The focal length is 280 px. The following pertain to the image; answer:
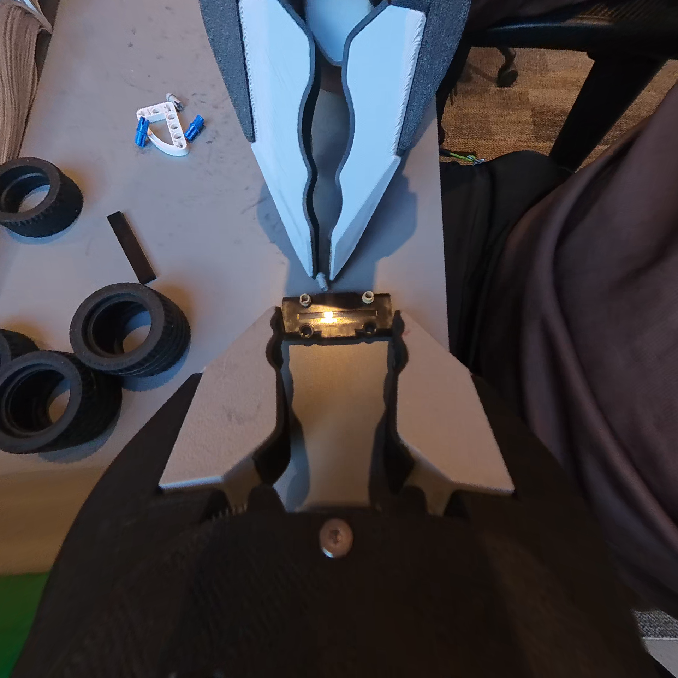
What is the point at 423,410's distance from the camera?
79 mm

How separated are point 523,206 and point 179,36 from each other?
29.8cm

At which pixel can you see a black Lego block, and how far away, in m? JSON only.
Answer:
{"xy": [335, 317], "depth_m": 0.146}

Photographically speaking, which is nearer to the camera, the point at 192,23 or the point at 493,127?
the point at 192,23

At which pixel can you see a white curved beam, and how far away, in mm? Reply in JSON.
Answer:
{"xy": [167, 126], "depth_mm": 182}

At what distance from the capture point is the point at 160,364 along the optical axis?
0.447 feet

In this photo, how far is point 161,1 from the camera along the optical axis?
0.681 ft

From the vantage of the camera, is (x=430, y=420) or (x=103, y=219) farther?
(x=103, y=219)

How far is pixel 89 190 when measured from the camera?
0.556 feet

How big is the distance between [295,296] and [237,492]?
10.2cm

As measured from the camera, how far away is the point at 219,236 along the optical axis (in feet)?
0.539

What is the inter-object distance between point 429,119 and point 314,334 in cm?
16.4

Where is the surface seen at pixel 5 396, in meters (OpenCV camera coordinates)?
(-0.143, 0.025, 0.122)

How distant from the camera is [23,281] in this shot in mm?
155

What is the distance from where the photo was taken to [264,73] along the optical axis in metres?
0.107

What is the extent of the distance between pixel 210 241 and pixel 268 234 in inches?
1.31

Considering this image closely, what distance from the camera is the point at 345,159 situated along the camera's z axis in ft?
0.387

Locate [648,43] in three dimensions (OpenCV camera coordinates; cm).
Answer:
(23.4, -22.3, 21.5)

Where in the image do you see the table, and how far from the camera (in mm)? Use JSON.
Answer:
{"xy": [183, 191], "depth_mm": 171}

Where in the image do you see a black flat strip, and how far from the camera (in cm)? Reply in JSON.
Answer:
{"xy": [131, 246], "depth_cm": 15.9}

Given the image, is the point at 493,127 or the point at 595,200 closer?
the point at 595,200
